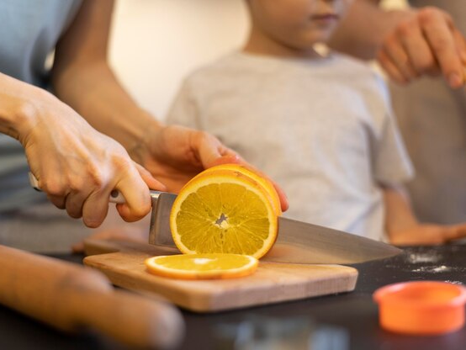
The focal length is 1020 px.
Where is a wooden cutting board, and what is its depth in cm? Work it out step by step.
Location: (213, 289)
Edge pixels: (84, 261), (352, 289)
Size in pixels = sqrt((352 - 84)**2 + (289 - 261)**2) = 269 px
True size ~ 18.7 cm
Distance = focal length * true size / size in pixels = 1020 * 18.7 / 269 = 70.9 cm
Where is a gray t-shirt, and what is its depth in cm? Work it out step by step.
Location: (304, 132)
Edge pixels: (196, 71), (398, 182)
Size in pixels = sqrt((398 - 196)**2 + (182 - 71)**2) = 230 px
True size ~ 25.3 cm
Distance = focal length * true size / size in pixels = 1020 * 25.3 / 230 = 112.2 cm
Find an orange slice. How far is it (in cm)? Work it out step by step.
Location: (202, 266)
Edge pixels: (146, 266), (256, 266)
Size in pixels = 256 - 146 = 110 px
True size ~ 7.7 cm
Distance = focal length * true size / size in pixels = 1020 * 7.7 / 110 = 71.4 cm
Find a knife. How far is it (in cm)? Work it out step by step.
Location: (287, 239)
Edge pixels: (32, 183), (400, 251)
Size in pixels = sqrt((400 - 32)**2 + (251 - 183)**2) = 374 px
True size ~ 28.7 cm
Distance = focal length * true size / size in pixels = 1020 * 28.7 / 374 = 78.3 cm
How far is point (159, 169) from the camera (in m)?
0.92
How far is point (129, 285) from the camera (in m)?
0.73
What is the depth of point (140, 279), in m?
0.71
